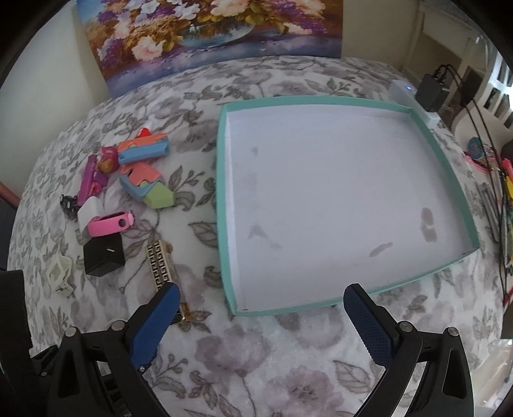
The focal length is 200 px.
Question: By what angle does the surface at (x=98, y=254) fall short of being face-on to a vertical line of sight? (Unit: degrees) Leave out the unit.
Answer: 6

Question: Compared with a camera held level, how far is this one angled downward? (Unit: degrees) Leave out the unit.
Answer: 64

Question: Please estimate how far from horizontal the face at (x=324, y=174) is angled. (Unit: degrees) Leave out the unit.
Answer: 0

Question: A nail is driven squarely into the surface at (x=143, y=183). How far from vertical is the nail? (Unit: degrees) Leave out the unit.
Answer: 6

